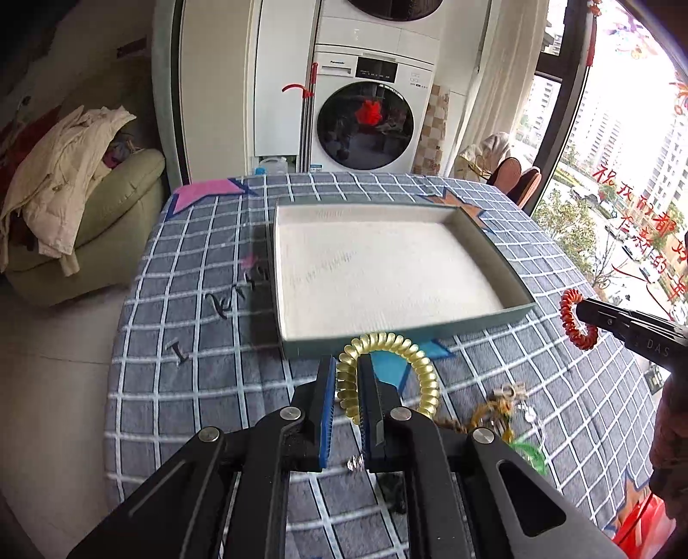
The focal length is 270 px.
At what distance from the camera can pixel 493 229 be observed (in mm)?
437

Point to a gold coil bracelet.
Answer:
(425,374)

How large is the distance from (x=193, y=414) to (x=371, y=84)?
135.8cm

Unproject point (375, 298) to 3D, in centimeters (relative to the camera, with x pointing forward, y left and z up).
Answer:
(28.1, -3.0, -0.4)

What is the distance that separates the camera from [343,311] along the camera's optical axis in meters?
0.27

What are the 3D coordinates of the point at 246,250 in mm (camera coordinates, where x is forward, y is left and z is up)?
(312, 126, 55)

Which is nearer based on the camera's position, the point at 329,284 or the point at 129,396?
the point at 129,396

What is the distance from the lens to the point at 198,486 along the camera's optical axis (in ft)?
0.14

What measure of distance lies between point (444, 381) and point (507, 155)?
1119 millimetres

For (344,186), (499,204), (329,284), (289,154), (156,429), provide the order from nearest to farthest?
(156,429), (329,284), (344,186), (499,204), (289,154)

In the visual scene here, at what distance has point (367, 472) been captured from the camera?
0.17 m

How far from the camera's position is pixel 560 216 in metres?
3.37

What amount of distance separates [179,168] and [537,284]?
4.029 feet

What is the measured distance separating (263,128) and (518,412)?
1404mm

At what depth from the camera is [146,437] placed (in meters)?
0.15

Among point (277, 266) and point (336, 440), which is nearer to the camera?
point (336, 440)

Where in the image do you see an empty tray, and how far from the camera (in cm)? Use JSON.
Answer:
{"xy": [486, 239], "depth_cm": 34.6}

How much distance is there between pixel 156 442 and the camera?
15.3 centimetres

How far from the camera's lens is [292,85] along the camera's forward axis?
781 mm
